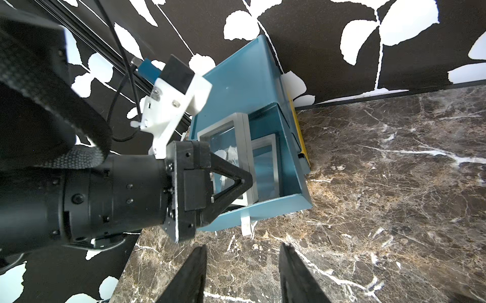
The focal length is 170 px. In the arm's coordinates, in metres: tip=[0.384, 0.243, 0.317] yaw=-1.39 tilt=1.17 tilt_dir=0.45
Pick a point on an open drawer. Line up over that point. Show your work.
Open drawer: pixel (262, 212)
Where the gripper would land: (330, 277)
Error right in the picture ≈ -0.043 m
Error up in the picture ≈ 0.065 m
Picture right, in the arm's axes = (cos(yaw), sin(yaw)) = (cos(-1.39), sin(-1.39)) = (0.180, -0.984)
Picture up, in the arm's axes = (-sin(yaw), cos(yaw)) = (0.984, 0.180)
Move = error right × picture right + error up × picture up = -0.043 × (0.180, -0.984) + 0.065 × (0.984, 0.180) = (0.056, 0.054) m
Target = tip + move = (0.384, 0.243) + (0.056, 0.054) = (0.440, 0.297) m
Distance to move = √(0.056² + 0.054²) = 0.078 m
Lined up to begin with (within 0.02 m)? 0.078 ≥ 0.02, so no
